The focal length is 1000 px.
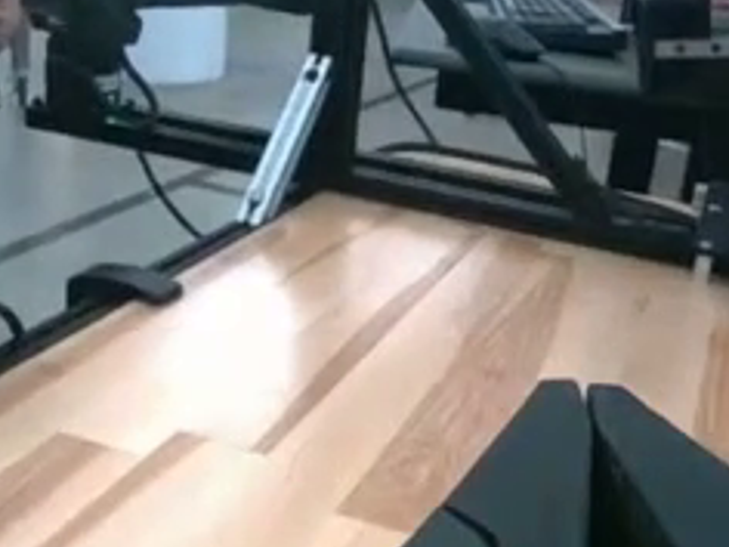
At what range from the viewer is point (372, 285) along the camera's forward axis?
0.635m

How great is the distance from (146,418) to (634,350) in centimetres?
27.9

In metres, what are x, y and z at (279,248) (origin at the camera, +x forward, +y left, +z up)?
(0.678, 0.054, 0.017)

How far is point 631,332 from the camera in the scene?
23.73 inches

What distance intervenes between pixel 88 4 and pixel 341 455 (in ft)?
1.765

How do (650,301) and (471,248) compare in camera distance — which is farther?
(471,248)

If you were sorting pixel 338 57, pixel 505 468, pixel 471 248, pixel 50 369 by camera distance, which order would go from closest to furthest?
pixel 505 468, pixel 50 369, pixel 471 248, pixel 338 57

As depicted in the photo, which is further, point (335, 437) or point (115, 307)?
point (115, 307)

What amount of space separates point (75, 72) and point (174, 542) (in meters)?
0.577

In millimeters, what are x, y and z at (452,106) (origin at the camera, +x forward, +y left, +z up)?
(876, -79, 146)

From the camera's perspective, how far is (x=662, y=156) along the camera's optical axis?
109.6 centimetres

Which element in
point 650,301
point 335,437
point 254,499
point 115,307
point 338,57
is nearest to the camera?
point 254,499

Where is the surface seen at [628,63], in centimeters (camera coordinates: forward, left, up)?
(115.4, -31.3, 24.8)

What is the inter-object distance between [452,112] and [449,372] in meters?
0.396

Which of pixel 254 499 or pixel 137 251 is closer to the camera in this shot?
pixel 254 499

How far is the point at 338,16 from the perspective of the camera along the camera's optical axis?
0.759 metres

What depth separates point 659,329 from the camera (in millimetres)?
611

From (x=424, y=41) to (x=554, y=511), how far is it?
768 mm

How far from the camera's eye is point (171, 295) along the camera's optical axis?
0.584 metres

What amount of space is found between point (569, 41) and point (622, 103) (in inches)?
5.62

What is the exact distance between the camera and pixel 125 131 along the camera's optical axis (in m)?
0.858

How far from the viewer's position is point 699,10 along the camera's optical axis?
559mm

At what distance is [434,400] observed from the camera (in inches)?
19.83
